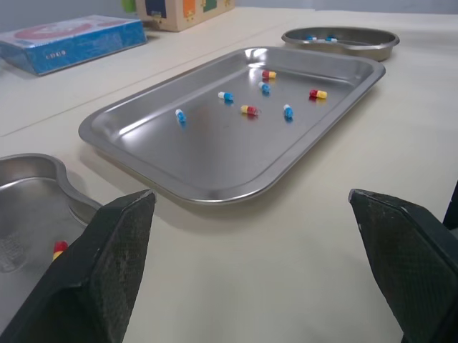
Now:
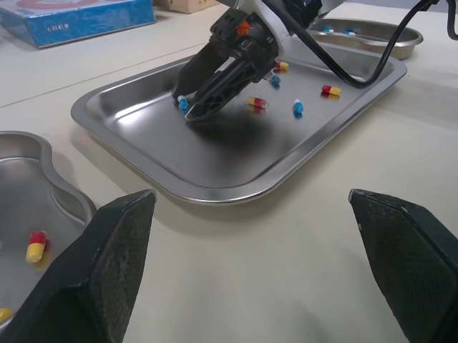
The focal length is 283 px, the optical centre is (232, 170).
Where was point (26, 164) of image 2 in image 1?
[41, 183]
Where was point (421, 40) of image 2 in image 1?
[398, 41]
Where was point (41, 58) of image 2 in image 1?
[41, 85]
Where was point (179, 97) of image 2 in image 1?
[177, 111]
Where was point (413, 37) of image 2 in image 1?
[390, 39]
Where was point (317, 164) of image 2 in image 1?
[309, 162]
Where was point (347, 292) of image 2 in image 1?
[343, 271]
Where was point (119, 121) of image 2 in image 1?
[124, 136]
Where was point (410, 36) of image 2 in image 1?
[387, 38]
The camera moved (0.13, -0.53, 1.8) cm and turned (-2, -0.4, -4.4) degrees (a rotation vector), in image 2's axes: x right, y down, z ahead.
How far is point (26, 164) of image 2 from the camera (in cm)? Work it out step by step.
Match in image 1: (41, 183)
Lens distortion: too large to triangulate
Depth by eye ≈ 20.4 cm
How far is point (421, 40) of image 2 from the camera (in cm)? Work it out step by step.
Match in image 1: (398, 41)
Lens distortion: small
With the camera's turn undone = (398, 41) rotated by (2, 0.4, 4.4) degrees = (413, 42)
Parallax in x = 413 - 421 = -8 px, too small to triangulate
Depth by eye ≈ 37.3 cm
